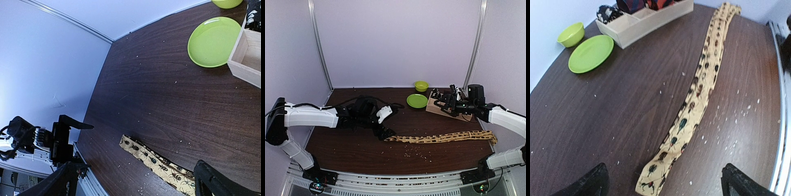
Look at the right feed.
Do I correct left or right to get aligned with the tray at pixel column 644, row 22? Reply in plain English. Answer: Horizontally, the tray at pixel column 644, row 22 is offset from the gripper to the left.
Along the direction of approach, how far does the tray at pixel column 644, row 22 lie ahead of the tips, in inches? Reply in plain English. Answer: The approach-axis offset between the TCP and the tray at pixel column 644, row 22 is 13.1 inches.
